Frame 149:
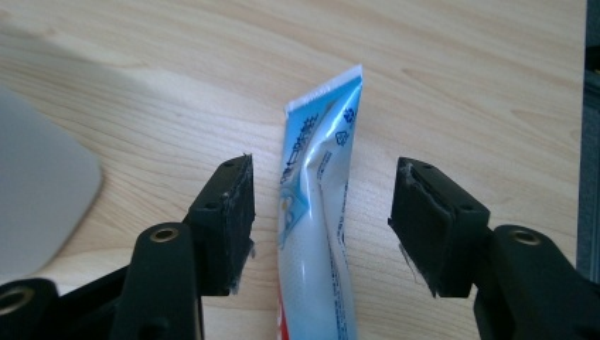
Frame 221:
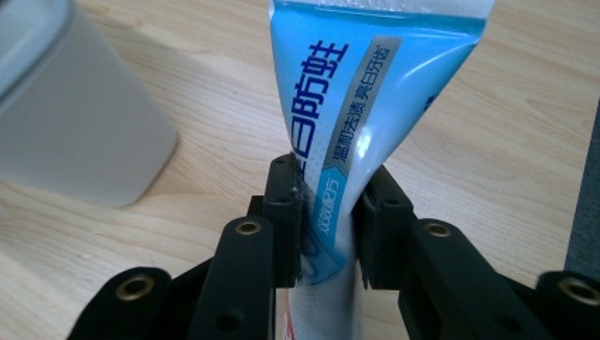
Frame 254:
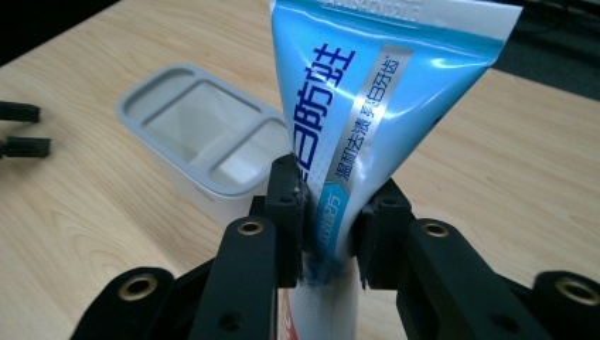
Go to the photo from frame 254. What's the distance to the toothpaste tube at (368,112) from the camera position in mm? 75
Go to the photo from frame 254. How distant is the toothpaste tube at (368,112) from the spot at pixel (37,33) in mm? 970
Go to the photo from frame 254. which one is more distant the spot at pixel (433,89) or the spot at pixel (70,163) spot at pixel (70,163)
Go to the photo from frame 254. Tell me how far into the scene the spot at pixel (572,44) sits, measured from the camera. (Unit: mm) 1405
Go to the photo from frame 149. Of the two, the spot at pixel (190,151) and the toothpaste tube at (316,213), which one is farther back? spot at pixel (190,151)
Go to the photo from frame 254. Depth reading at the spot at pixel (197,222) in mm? 307
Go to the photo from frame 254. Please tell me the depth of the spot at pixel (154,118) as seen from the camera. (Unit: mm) 241
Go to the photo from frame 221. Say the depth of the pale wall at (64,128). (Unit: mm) 123
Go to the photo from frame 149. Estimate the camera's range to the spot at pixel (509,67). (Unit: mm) 211
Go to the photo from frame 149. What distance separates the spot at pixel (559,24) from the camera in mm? 229
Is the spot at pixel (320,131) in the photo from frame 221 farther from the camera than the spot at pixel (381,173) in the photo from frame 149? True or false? False
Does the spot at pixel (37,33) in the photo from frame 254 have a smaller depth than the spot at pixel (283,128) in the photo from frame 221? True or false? False
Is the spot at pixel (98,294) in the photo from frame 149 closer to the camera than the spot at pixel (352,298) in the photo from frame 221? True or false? True
